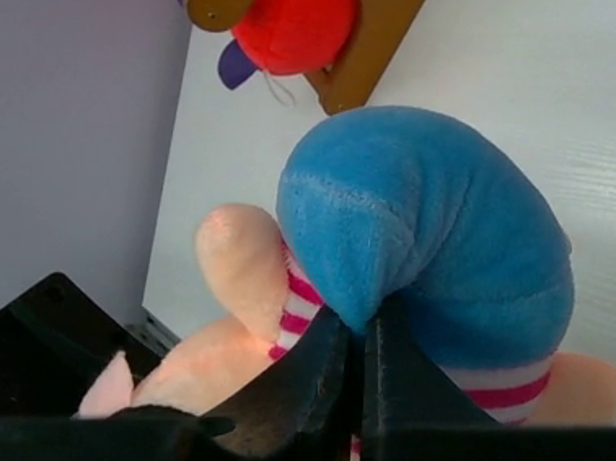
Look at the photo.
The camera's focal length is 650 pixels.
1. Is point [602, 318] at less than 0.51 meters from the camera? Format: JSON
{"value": true}
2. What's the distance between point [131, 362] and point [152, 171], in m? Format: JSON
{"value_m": 0.681}
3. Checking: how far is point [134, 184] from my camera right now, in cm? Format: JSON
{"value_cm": 90.2}
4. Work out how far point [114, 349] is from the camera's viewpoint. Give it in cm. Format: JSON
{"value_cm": 26.6}
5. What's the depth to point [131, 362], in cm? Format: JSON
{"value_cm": 25.9}
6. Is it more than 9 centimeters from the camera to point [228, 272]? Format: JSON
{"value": true}
